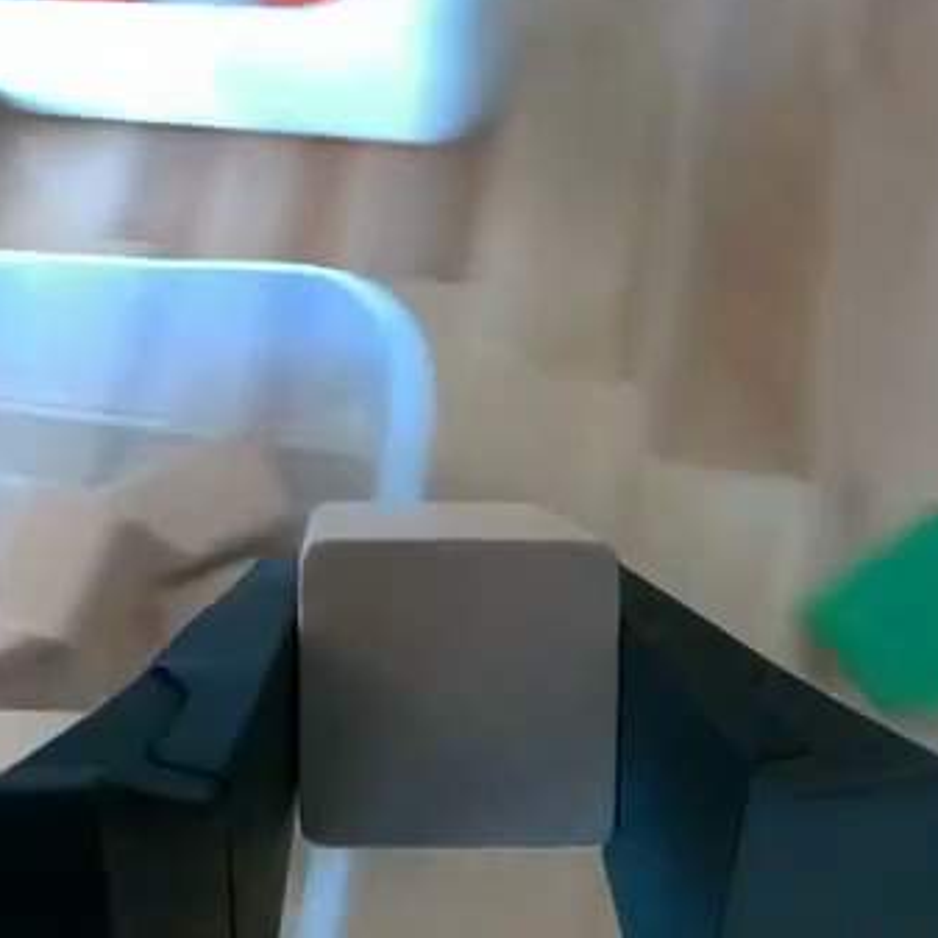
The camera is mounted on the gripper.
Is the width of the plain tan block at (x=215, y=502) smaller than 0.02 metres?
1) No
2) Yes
1) No

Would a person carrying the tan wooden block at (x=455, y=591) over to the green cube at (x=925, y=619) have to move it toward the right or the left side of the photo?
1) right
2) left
1) right

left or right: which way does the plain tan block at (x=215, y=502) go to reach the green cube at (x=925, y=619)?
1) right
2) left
1) right

